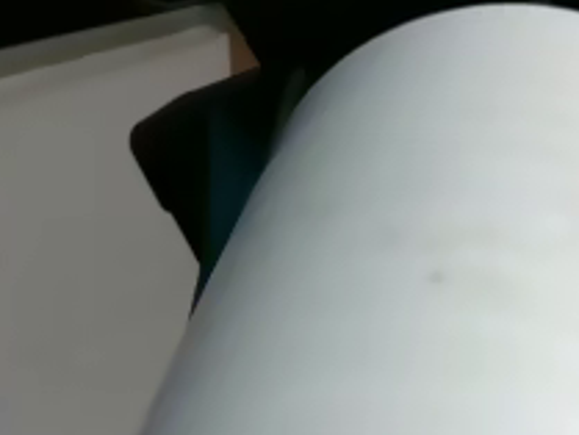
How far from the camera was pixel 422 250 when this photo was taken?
80 millimetres

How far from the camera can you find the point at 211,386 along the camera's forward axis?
0.082 meters

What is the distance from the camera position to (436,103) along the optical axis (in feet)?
0.311

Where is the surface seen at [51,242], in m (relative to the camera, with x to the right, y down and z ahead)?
(-0.192, 0.020, 0.798)

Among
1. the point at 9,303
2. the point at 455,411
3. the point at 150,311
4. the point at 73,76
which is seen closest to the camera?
the point at 455,411

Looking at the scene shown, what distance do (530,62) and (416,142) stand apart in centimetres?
1.8

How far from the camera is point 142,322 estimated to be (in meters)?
0.920

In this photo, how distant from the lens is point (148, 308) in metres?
0.929

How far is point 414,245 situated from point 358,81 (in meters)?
0.031

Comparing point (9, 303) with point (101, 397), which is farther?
point (101, 397)

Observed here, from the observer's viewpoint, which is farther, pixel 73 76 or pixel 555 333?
pixel 73 76

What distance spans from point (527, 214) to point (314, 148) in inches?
1.14

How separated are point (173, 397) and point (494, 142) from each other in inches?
1.53

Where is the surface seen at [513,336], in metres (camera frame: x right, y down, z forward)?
(0.018, 0.010, 0.072)

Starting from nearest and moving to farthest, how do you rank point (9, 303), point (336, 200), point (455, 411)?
point (455, 411)
point (336, 200)
point (9, 303)

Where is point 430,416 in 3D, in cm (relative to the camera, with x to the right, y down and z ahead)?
(1.1, 1.5, 6.8)

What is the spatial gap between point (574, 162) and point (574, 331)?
0.069 feet

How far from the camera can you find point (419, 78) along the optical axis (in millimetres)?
100

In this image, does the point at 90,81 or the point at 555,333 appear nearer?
the point at 555,333

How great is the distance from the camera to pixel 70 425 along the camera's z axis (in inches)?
32.52

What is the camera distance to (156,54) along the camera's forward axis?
3.051 ft

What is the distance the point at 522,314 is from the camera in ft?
0.241
